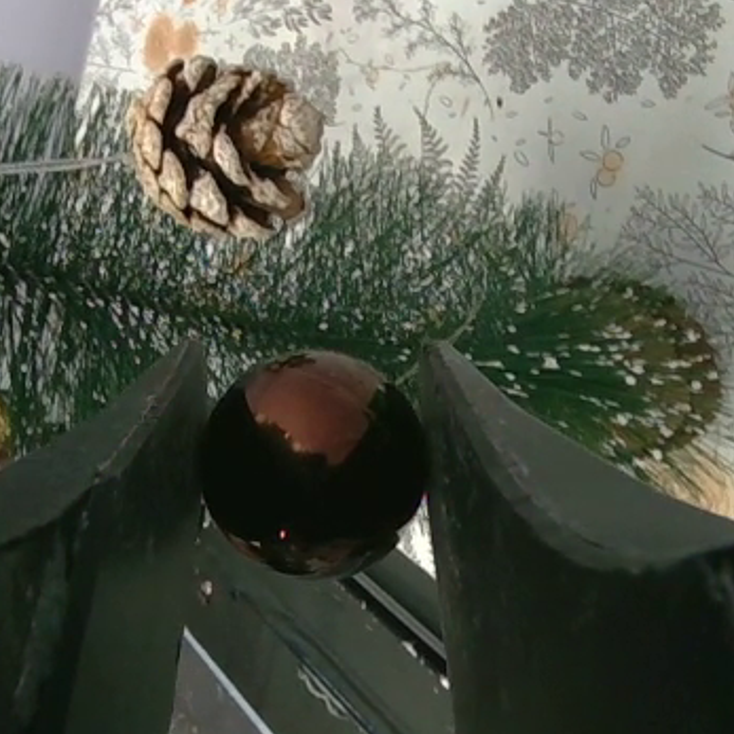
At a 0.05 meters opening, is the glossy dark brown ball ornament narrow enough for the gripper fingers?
yes
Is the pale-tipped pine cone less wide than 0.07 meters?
yes
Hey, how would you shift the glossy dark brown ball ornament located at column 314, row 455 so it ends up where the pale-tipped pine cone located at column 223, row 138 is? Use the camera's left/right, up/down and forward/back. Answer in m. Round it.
left 0.02, up 0.05 and forward 0.04
